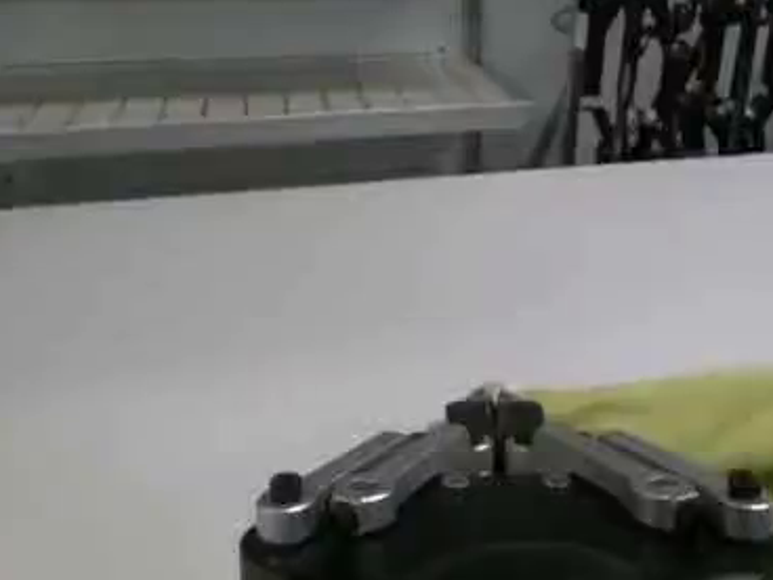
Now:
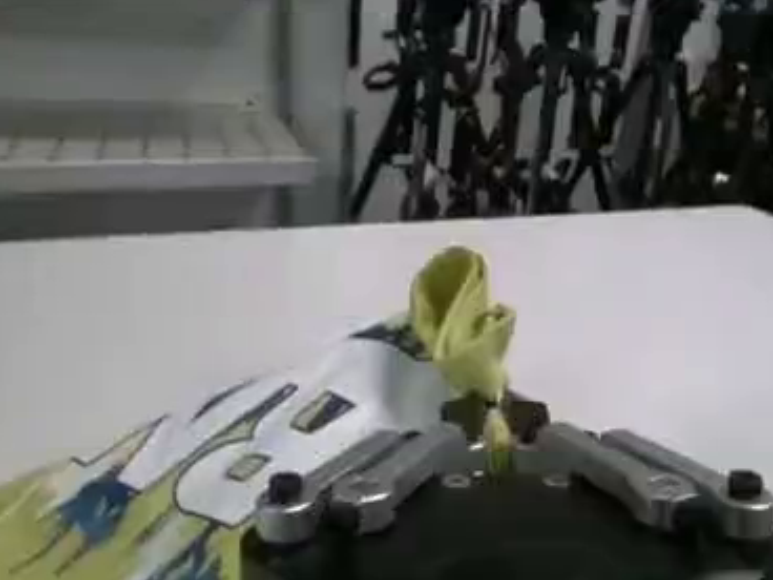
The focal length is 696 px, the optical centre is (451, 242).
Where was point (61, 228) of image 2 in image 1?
[271, 178]
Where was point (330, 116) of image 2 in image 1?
[548, 57]
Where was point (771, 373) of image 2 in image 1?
out of view
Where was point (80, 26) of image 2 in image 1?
out of view
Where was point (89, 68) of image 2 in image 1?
[293, 23]
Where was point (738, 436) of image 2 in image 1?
out of view
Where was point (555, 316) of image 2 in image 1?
out of view
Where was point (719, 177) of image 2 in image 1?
out of view
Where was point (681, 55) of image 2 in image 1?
out of view
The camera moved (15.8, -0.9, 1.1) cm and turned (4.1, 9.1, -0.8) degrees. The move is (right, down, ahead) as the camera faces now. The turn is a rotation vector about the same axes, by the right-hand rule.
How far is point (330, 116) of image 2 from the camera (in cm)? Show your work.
Same point in image 1: (548, 57)
Lens distortion: small
With the camera's turn undone = (548, 57) rotated by (-4.1, -9.1, 0.8) degrees = (438, 112)
Disparity in x = 438 - 330 = 108 px
Pixels from centre = 438 - 451 = -13 px
Depth = (focal length * move right - pixels from centre * move ahead) / disparity = (696 * 15.8 - (-13) * 1.1) / 108 = (10996.8 - (-14.3)) / 108 = 11011.1 / 108 = 102.0 cm
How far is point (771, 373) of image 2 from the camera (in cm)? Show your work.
Same point in image 1: out of view, so can't triangulate
Depth by eye ~ 45.7 cm
